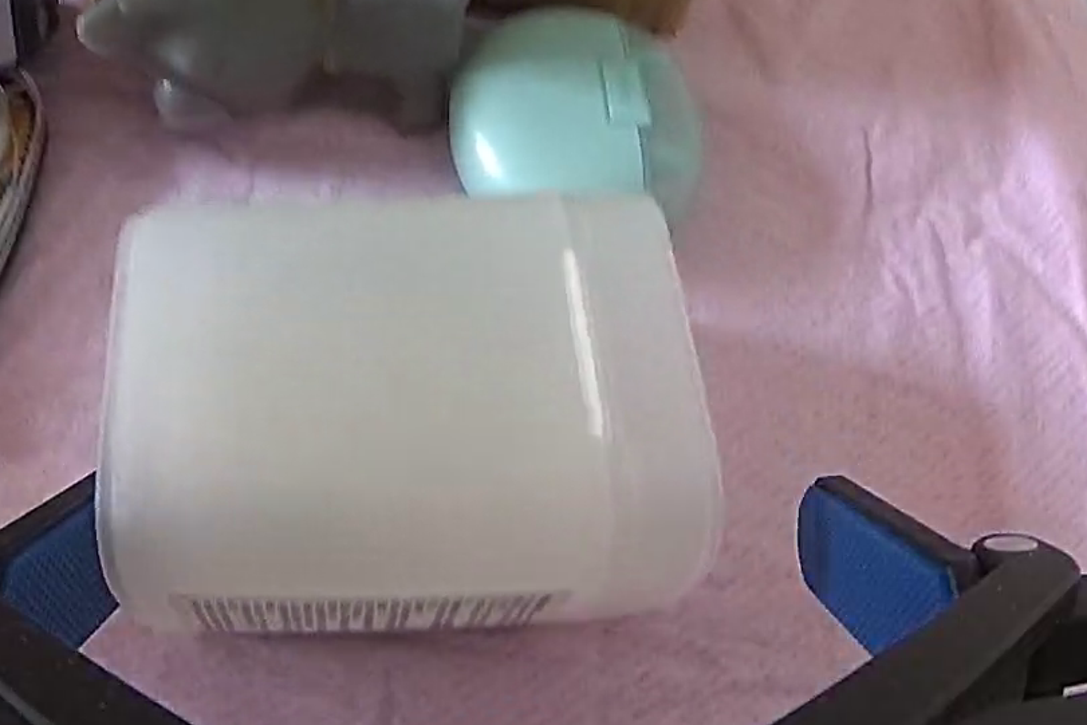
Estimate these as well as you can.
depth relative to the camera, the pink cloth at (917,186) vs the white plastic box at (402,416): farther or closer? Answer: Farther
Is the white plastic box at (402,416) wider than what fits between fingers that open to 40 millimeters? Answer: Yep
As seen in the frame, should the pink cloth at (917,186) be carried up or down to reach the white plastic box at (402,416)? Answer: Down
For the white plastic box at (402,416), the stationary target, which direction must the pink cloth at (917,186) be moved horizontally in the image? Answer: Left
